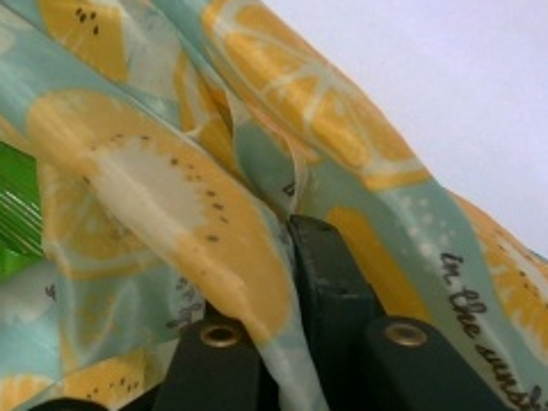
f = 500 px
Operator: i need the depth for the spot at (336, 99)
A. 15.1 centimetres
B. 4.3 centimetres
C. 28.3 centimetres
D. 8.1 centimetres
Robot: D.
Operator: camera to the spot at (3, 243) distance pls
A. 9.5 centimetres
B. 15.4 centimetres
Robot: A.
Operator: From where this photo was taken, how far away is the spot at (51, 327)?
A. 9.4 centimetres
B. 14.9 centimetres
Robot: A.
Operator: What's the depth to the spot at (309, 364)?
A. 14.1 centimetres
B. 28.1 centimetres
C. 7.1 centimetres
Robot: C.
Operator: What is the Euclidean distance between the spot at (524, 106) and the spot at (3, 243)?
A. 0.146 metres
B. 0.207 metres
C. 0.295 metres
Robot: A.
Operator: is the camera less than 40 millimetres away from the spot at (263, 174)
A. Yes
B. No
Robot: B.
